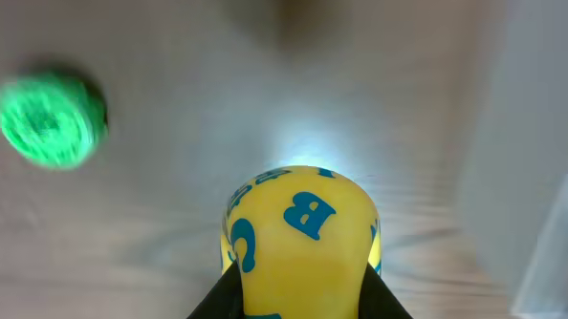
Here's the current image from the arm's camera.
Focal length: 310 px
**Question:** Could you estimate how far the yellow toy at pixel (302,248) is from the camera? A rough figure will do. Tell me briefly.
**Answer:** Roughly 74 mm.

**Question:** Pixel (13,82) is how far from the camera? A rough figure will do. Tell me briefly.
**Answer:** 203 mm, roughly.

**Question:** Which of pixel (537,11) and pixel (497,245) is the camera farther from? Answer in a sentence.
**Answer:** Pixel (497,245) sits farther back.

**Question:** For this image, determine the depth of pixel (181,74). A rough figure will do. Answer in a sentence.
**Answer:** I'd estimate 203 mm.

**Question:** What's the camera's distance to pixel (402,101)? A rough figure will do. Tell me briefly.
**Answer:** Depth: 212 mm.

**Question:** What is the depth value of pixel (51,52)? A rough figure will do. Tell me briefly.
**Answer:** Depth: 196 mm.

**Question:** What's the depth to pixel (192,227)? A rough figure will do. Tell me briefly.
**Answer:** 256 mm.

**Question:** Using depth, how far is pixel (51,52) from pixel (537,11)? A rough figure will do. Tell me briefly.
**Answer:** 303 mm

